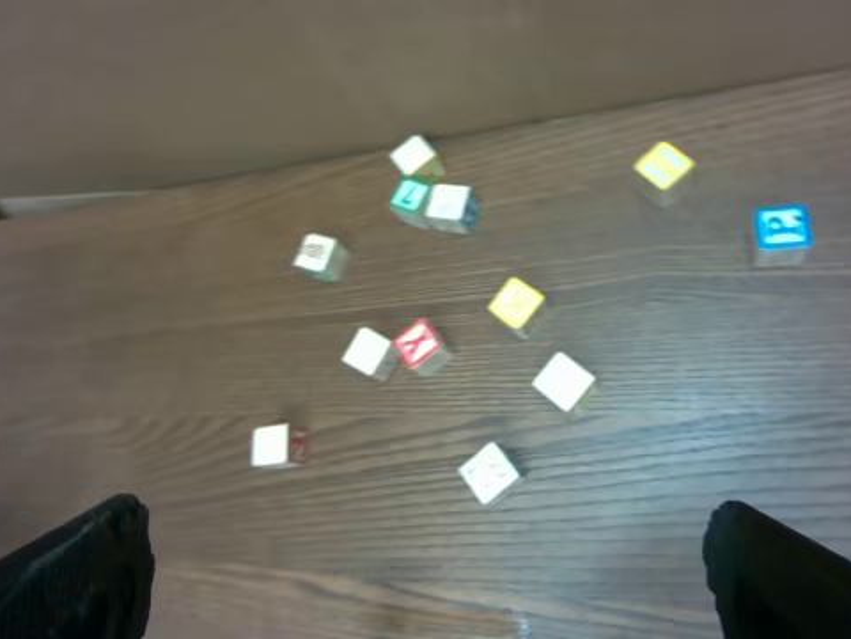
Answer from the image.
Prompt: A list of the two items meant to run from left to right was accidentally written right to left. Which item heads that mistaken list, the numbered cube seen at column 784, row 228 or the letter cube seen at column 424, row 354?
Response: The numbered cube.

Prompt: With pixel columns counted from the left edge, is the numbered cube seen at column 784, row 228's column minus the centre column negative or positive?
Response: Positive.

